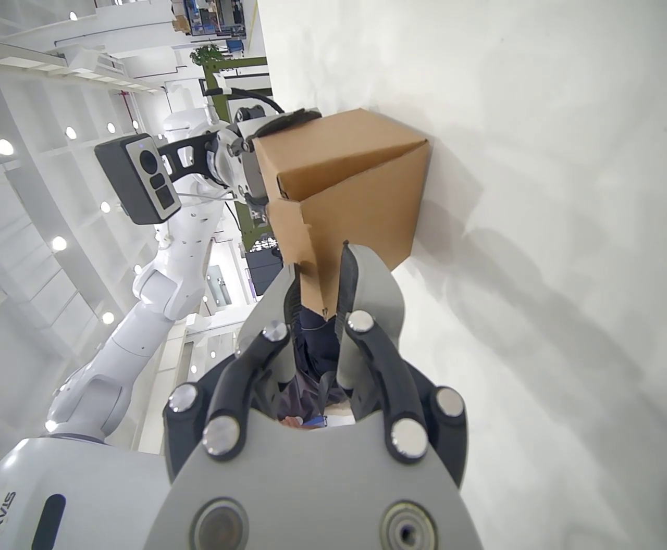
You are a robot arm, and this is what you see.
Query: distance camera pixel (152,153)
I need it in cm.
Result: 20.2 cm
Query: Determine whether pixel (334,400) is positioned at a distance of less than 200 cm from the camera. Reply YES or NO.
Result: YES
Query: Give the 3D distance separating pixel (126,48) and pixel (433,249). I need it in cm.
Result: 686.5 cm
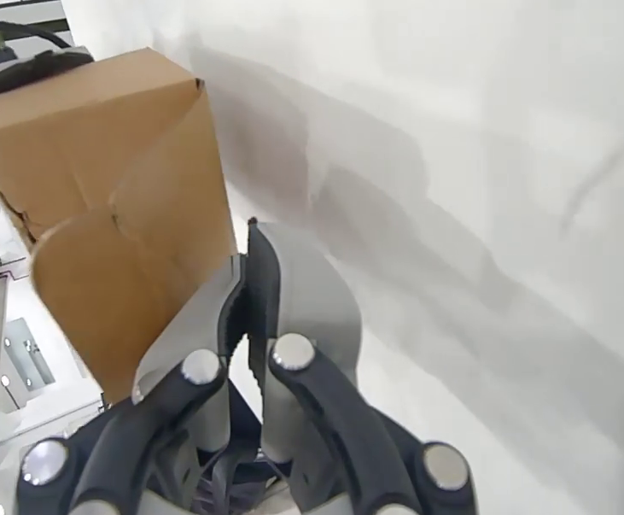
Query: distance camera pixel (438,155)
I need it in cm.
Result: 9.8 cm
Query: Determine whether pixel (282,392) is positioned at a distance of less than 5 cm from the camera. Reply YES or NO.
Result: NO
Query: Give the 3D distance separating pixel (182,420) and pixel (576,511). I need it in cm.
Result: 10.0 cm
